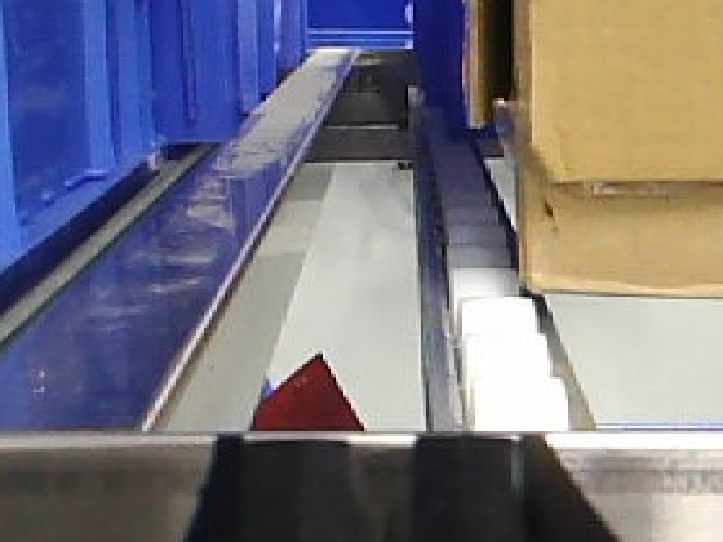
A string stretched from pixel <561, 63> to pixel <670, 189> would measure 4.6 cm.
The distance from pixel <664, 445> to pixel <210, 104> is 47.5 cm.
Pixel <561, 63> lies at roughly 33.9 cm from the camera.
